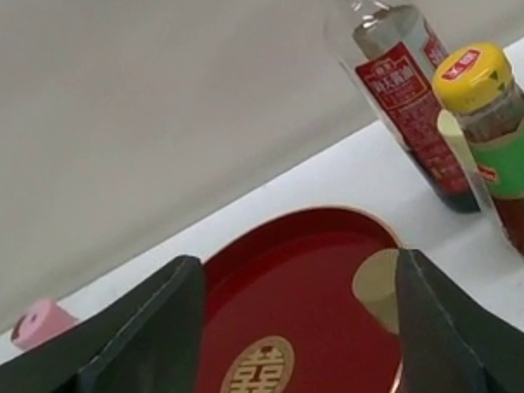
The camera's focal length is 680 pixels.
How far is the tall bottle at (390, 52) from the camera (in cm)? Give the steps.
Actual size ≈ 5.9 cm
Opposite edges: (352, 80), (428, 25)
Size in pixels = √((428 - 352)² + (80 - 25)²) = 94 px
Distance = focal length · actual size / size in pixels = 680 · 5.9 / 94 = 42.7 cm
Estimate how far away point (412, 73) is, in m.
0.436
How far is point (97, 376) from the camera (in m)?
0.082
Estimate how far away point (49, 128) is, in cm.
73.0
